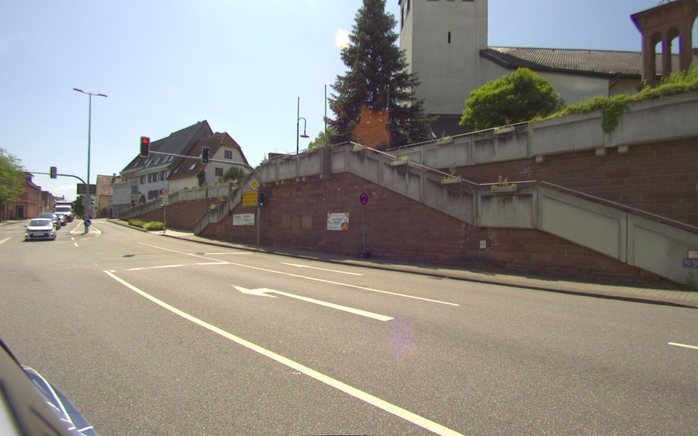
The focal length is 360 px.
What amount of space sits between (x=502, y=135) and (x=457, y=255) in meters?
5.34

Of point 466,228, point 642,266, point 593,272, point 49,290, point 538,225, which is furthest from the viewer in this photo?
point 466,228

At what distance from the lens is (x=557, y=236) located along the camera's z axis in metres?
10.6

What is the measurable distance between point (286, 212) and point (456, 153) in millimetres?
10561

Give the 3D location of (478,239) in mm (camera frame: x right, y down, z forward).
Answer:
(4715, 766, 12629)

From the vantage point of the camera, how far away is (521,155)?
14.0m

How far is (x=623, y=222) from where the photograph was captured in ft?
31.1

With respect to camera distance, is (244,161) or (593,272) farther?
(244,161)

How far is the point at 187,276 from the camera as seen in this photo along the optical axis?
10.4 metres

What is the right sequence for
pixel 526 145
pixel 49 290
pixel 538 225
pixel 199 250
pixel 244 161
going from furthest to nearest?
pixel 244 161 > pixel 199 250 > pixel 526 145 > pixel 538 225 > pixel 49 290

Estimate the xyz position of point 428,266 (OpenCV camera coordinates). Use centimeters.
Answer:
(325, 185, 1394)

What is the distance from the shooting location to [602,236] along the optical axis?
9784 mm

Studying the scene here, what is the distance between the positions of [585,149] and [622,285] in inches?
196

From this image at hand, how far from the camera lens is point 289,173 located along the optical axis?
20585mm

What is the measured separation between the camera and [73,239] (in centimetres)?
2833

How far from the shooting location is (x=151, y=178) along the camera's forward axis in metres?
61.5

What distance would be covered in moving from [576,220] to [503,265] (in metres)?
2.59

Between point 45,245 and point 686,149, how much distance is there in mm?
32052

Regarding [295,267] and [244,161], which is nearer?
[295,267]

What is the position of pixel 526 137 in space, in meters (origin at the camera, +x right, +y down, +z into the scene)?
(7.04, -2.97, 13.96)

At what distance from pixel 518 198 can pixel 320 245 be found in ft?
34.7

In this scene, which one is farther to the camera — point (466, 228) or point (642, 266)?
point (466, 228)

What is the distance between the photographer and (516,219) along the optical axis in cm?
1149
